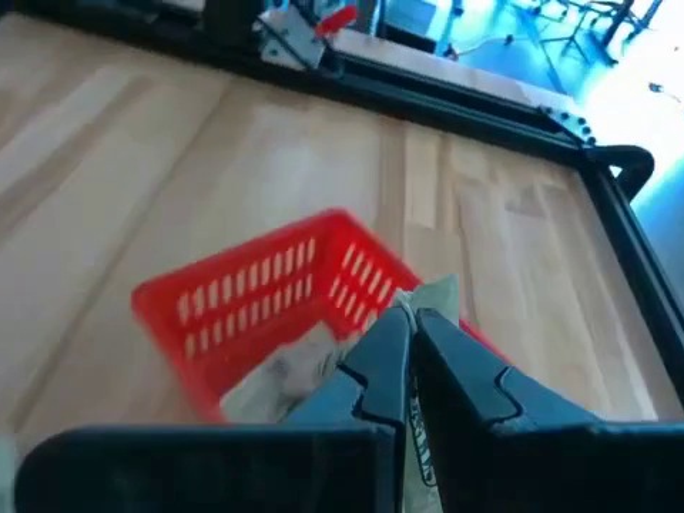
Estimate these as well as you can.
The surface at [594, 460] is at a depth of 34 mm.
The surface at [270, 150] sits 365 mm from the camera.
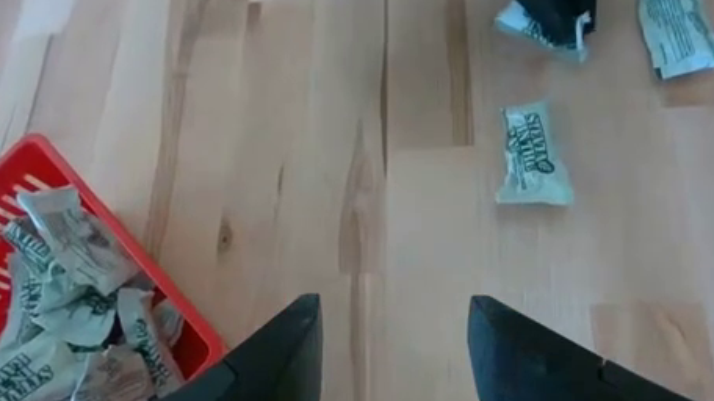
The surface at [74, 221] is at a depth of 229 mm.
The surface at [382, 340] sits 223 mm from the camera.
